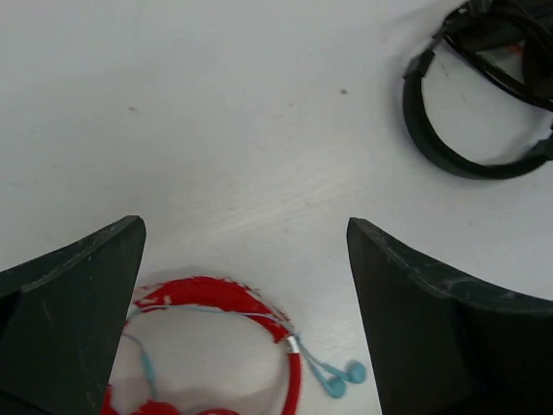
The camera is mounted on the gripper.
How far off is the headphones at <209, 295> from the hand's fingertips (cm)? 19.2cm.
